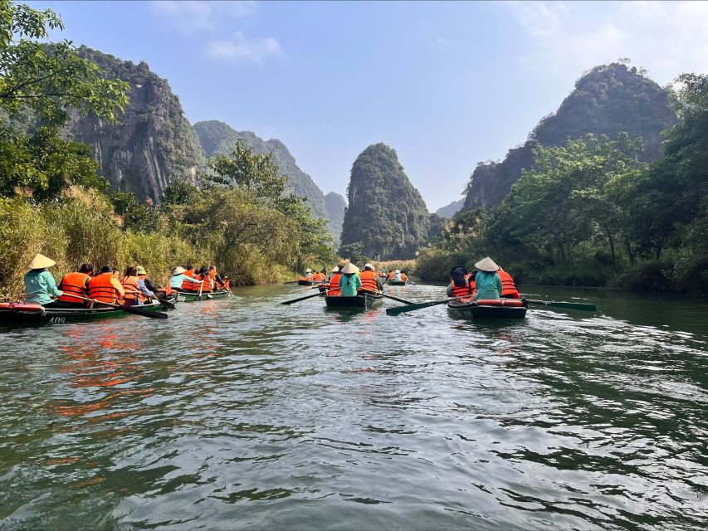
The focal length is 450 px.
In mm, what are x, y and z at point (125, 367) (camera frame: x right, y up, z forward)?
(-3106, -1395, 6160)

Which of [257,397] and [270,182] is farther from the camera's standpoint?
[270,182]

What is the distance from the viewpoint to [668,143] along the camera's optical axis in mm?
20453

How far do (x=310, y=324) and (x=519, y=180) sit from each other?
31.7 metres

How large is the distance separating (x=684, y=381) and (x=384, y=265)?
56.6 meters

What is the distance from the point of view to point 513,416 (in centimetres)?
424

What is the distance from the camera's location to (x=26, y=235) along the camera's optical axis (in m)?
10.9

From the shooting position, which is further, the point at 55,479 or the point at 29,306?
the point at 29,306

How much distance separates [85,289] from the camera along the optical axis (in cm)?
1075

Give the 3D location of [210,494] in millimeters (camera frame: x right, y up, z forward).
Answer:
(-885, -1414, 2789)

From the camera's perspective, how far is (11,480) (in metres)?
2.93

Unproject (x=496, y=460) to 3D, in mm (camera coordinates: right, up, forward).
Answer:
(1044, -1423, 3311)

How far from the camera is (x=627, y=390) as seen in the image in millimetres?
5066

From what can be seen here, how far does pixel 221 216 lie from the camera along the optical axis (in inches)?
1129

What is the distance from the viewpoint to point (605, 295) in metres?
19.9

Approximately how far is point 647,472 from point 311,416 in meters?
2.67

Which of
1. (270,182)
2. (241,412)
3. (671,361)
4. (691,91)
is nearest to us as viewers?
(241,412)

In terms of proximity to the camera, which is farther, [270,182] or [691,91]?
[270,182]

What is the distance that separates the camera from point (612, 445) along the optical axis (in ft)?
11.6

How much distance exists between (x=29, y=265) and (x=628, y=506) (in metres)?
13.0

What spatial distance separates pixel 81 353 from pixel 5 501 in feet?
16.5

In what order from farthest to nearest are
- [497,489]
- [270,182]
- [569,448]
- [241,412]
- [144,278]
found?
[270,182], [144,278], [241,412], [569,448], [497,489]

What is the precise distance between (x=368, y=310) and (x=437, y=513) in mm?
11426
